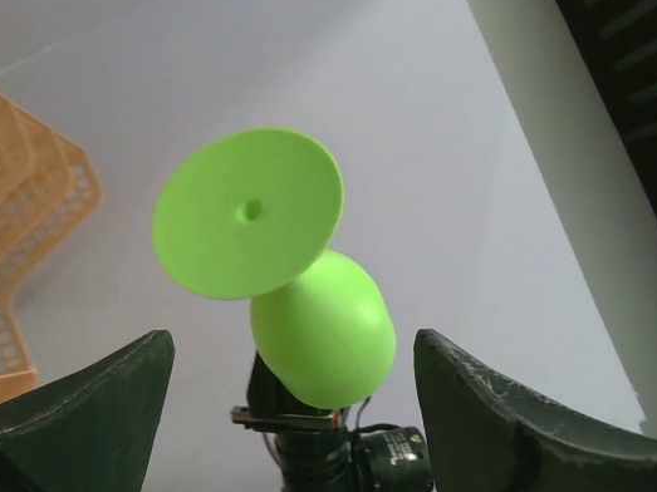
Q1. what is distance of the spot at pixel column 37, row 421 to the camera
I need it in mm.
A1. 78

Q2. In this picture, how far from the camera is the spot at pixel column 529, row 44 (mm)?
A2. 2127

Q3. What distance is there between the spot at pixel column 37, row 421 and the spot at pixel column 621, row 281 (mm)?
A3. 2448

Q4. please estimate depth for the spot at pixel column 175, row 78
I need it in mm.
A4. 784

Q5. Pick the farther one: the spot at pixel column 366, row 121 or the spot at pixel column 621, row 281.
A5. spot at pixel column 621, row 281

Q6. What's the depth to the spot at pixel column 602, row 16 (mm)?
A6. 2004

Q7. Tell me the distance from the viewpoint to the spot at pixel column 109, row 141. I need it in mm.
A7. 778

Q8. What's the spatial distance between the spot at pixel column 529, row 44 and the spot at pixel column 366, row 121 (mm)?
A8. 1684

